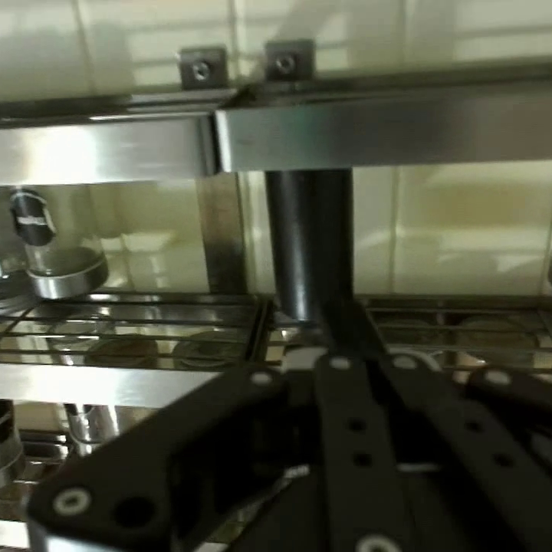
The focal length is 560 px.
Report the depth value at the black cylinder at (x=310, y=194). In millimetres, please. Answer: 234
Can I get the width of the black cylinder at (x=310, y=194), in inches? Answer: 1.4
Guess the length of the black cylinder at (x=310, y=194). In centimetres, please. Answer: 6.7
